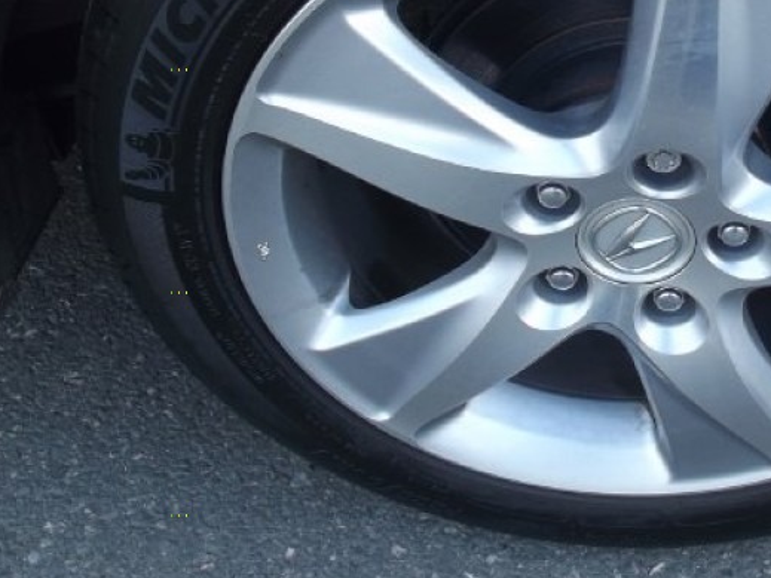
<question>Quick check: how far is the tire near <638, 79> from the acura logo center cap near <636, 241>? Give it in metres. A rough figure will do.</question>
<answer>0.1</answer>
